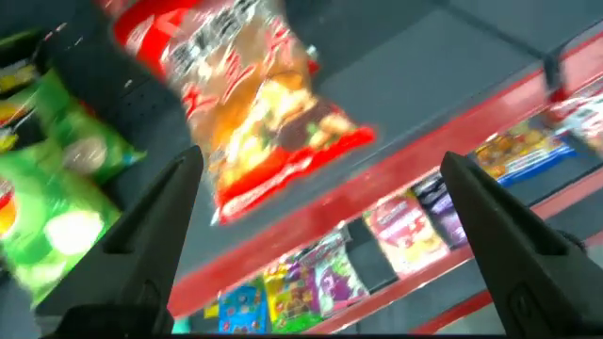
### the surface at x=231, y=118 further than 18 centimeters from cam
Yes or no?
yes

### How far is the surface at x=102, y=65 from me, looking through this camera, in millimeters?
Roughly 432 millimeters from the viewpoint.

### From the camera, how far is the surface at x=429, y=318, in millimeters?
The camera is 885 millimeters from the surface at x=429, y=318.

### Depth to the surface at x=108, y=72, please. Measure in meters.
It's about 0.440 meters away.

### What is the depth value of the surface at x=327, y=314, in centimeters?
Roughly 62.7 centimeters.

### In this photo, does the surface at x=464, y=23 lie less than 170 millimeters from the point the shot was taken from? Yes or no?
no

